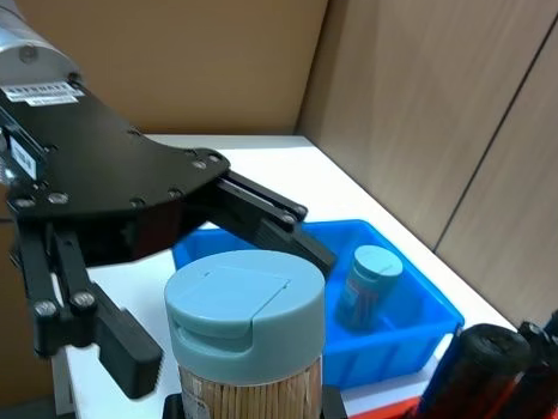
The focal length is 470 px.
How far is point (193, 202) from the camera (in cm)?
19.3
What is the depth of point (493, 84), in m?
0.553
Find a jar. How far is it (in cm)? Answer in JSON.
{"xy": [246, 308], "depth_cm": 12.2}
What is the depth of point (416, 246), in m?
0.672
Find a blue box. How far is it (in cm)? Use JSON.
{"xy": [416, 316], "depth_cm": 48.0}
